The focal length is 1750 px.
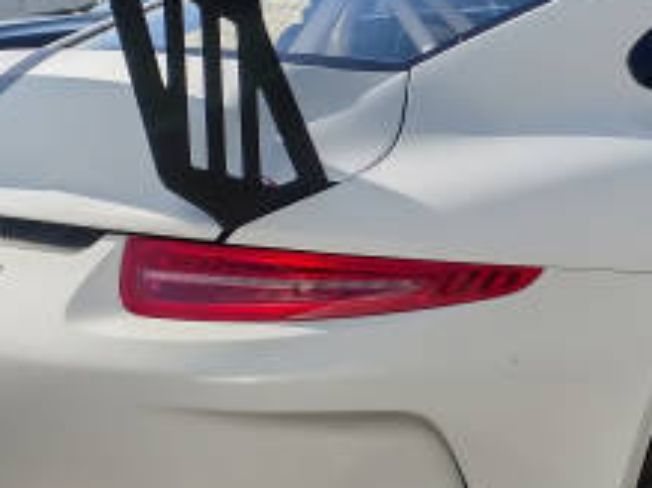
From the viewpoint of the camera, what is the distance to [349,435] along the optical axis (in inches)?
97.1

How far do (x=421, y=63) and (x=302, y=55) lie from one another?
0.32 metres

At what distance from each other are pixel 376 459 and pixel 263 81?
571 mm

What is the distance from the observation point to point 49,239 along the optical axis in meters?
2.63

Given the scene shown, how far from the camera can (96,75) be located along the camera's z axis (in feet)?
10.0

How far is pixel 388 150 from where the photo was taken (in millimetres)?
2686

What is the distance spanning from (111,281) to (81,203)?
16 centimetres

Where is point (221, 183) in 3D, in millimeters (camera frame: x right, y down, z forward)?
(-148, -87, 2512)

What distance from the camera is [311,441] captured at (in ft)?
8.02

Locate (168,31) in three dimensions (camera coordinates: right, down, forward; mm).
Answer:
(-226, -306, 2533)

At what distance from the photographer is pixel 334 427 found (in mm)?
2451

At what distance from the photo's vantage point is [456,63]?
2.88 meters

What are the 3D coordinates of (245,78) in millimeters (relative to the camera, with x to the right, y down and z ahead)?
(-117, -243, 2579)

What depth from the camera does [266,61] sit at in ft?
8.47

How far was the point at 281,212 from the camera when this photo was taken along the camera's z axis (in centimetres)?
253

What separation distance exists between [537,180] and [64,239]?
0.72 meters
